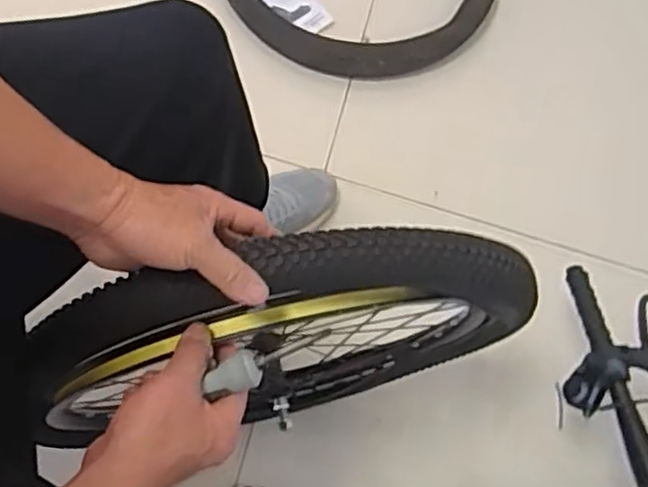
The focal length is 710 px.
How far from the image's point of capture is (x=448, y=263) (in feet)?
1.79

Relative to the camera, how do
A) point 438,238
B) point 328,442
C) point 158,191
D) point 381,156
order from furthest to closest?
point 381,156 → point 328,442 → point 438,238 → point 158,191

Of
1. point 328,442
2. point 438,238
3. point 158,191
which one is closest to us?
point 158,191

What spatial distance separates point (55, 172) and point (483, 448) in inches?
30.86

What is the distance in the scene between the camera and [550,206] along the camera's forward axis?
1123mm

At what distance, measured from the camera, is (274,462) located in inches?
36.95

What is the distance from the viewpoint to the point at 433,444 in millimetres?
1001

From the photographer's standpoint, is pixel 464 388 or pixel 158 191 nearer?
pixel 158 191

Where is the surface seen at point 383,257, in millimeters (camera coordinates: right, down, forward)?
(42, 10, 521)

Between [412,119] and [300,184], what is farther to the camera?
[412,119]

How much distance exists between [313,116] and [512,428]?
545mm

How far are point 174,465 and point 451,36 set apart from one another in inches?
35.04

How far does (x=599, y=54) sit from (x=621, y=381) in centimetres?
63.9

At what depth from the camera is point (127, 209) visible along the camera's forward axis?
0.46m

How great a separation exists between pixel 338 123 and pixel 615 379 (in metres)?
0.54

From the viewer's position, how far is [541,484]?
39.84 inches

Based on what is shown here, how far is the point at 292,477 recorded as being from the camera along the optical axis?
93.6cm

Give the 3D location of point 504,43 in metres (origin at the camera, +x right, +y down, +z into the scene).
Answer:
(0.305, -0.341, 1.247)

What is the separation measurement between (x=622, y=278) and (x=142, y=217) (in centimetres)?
83.3

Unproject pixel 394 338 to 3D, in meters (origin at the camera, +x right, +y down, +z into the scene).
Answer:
(0.083, 0.115, 0.864)

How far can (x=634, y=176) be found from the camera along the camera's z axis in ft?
3.78

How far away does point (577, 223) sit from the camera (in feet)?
3.65
